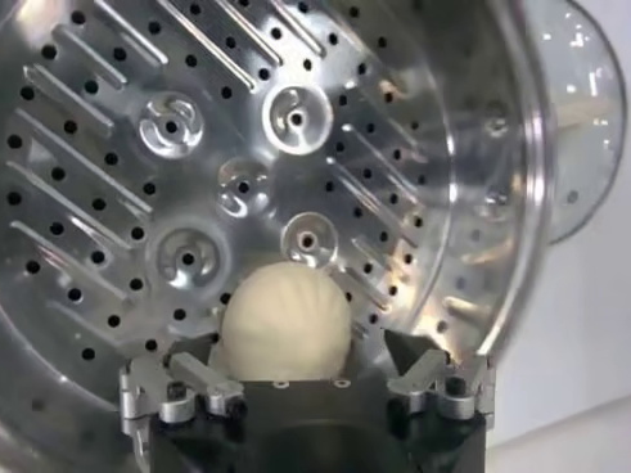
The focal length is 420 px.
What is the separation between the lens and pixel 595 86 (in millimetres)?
526

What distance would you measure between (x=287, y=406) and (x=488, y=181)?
18.4 cm

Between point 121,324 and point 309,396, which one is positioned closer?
point 309,396

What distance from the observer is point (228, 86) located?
9.24 inches

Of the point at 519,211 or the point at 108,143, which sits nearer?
the point at 108,143

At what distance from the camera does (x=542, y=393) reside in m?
0.54

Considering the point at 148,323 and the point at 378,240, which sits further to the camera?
the point at 378,240

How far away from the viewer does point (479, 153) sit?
265mm

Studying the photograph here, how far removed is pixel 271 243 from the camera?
251mm

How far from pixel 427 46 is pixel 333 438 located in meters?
0.23

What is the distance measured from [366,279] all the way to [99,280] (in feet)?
0.52

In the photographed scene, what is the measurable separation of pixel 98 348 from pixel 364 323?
0.16 m

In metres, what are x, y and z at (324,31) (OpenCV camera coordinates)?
(0.005, -0.121, 0.253)

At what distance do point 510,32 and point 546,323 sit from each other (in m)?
0.42

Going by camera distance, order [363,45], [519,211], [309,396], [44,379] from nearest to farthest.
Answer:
[309,396]
[44,379]
[519,211]
[363,45]

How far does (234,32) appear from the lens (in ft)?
0.77

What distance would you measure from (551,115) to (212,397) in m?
0.21

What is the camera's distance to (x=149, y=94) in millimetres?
219

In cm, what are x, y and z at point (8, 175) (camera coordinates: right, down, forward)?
(-15.3, -3.0, 19.8)

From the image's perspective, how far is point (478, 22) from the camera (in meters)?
0.23

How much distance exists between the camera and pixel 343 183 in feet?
0.87

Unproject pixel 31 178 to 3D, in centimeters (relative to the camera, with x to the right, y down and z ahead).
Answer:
(-14.4, -3.0, 20.3)

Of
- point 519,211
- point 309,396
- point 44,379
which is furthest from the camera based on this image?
point 519,211
